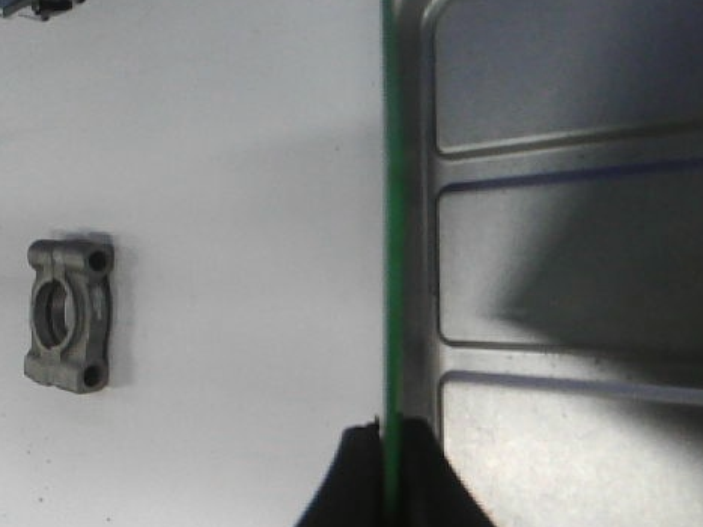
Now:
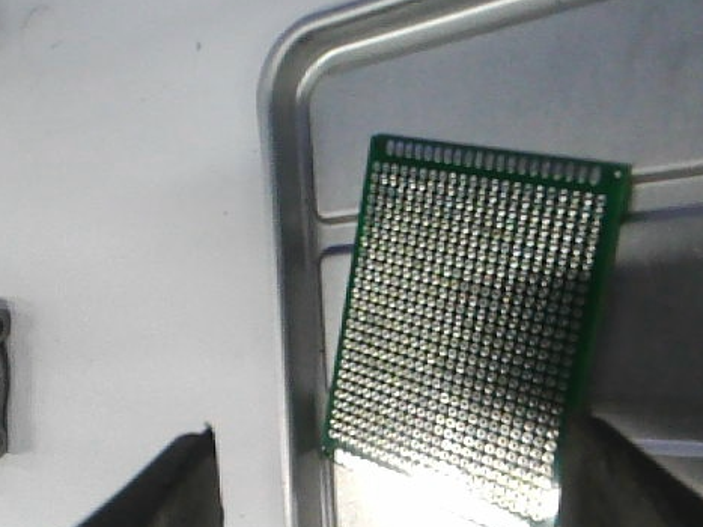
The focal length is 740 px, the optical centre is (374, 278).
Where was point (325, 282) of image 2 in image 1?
[443, 221]
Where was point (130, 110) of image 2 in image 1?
[241, 42]
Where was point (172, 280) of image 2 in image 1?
[278, 218]
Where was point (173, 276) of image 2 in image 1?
[280, 213]
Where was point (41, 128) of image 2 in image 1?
[150, 62]
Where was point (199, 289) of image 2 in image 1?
[306, 227]
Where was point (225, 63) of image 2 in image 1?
out of view
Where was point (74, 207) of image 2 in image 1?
[181, 142]
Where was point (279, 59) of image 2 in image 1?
out of view
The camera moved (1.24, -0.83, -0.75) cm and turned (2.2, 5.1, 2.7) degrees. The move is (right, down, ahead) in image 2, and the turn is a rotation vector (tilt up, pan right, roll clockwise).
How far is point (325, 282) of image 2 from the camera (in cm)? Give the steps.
Same point in image 1: (443, 221)
Lens distortion: small
Corrected for the turn = (443, 221) rotated by (-2.2, -5.1, -2.7) degrees = (375, 248)
Shift in x = 375 - 325 = 50 px
Pixels from centre = 375 - 374 = 1 px
Depth = (focal length * move right - pixels from centre * move ahead) / shift = (740 * 1.24 - 1 * (-0.75)) / 50 = (917.6 - (-0.75)) / 50 = 918.35 / 50 = 18.4 cm
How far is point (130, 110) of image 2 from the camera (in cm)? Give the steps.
Same point in image 1: (241, 42)
Lens distortion: small
Corrected for the turn = (241, 42) rotated by (-2.2, -5.1, -2.7) degrees = (163, 77)
Shift in x = 163 - 130 = 33 px
Pixels from centre = 163 - 374 = -211 px
Depth = (focal length * move right - pixels from centre * move ahead) / shift = (740 * 1.24 - (-211) * (-0.75)) / 33 = (917.6 - 158.25) / 33 = 759.35 / 33 = 23.0 cm
